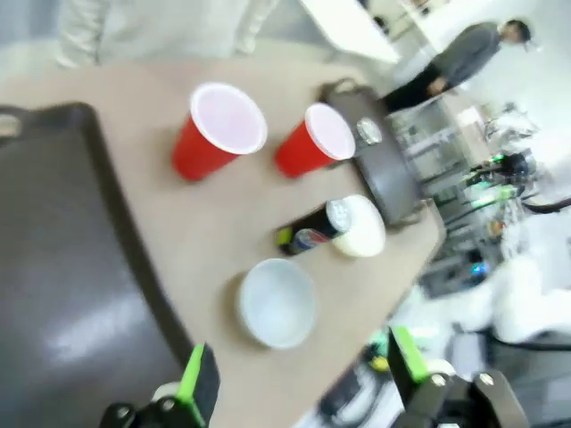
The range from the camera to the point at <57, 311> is 0.26 meters.
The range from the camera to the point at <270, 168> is 0.54 meters.
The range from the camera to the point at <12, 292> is 0.23 meters.
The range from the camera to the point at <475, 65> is 1.79 meters.
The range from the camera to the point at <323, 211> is 0.41 meters.
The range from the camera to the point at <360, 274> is 0.61 meters.
